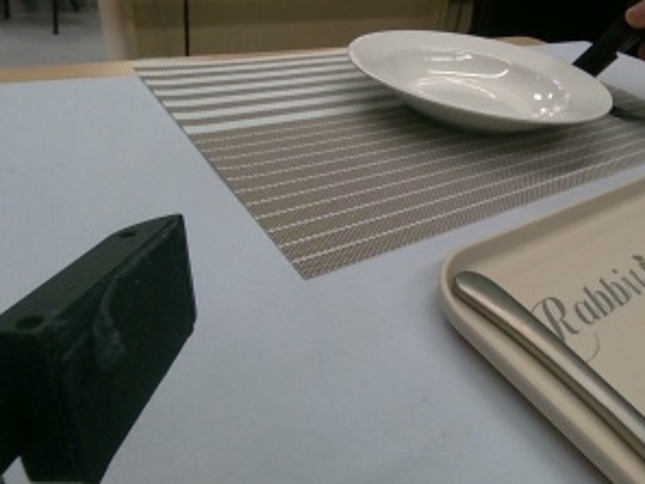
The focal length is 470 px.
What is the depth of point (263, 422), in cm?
14.9
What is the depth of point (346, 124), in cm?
34.2
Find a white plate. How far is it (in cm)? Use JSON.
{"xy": [487, 85], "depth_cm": 43.6}
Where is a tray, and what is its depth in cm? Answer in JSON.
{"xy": [576, 261], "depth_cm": 23.8}
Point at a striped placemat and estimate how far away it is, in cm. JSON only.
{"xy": [355, 179], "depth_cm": 28.2}
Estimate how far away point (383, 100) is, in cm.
39.2
